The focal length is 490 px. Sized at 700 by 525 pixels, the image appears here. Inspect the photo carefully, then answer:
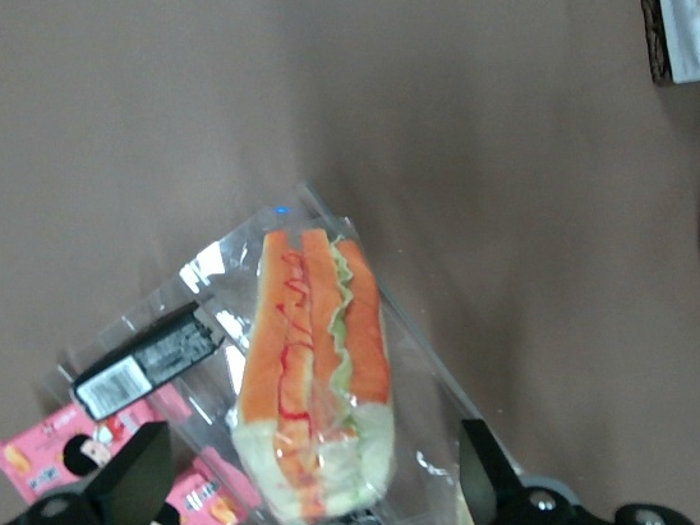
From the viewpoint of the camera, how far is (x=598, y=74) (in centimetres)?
39.7

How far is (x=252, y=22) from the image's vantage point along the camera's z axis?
0.37 meters

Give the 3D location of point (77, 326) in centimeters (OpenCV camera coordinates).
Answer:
(-21.5, 5.0, 38.7)

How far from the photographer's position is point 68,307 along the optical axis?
15.14 inches

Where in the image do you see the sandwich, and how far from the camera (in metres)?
(313, 377), 0.155 metres

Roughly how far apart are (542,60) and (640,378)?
0.29 m

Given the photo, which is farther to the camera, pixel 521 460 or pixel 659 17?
pixel 521 460

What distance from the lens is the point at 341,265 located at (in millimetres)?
204

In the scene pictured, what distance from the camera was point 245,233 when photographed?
38.9 centimetres

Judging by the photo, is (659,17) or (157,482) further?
(659,17)

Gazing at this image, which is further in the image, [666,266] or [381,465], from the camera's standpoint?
[666,266]

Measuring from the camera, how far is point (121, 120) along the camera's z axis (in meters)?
0.37

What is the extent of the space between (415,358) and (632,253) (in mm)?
207

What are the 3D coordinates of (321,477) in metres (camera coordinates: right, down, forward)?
(-0.009, 0.070, 0.162)

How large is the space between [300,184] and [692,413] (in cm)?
40.6

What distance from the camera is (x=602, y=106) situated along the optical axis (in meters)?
0.40

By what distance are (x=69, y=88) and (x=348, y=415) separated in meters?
0.35

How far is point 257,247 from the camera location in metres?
0.39
